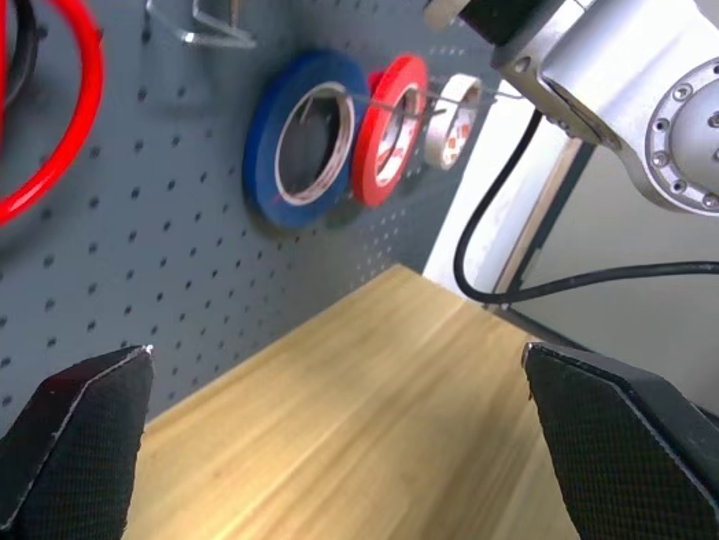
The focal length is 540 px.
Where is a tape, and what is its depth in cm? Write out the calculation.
Position in the image: (325, 73)
Opposite edges: (284, 225), (320, 51)
Size in pixels = sqrt((320 - 284)^2 + (225 - 51)^2) = 178 px
True size ≈ 10.9 cm
Distance = focal length * true size / size in pixels = 540 * 10.9 / 178 = 33.1 cm
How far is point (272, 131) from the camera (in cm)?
30.9
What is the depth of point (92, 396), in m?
0.077
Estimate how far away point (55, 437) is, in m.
0.066
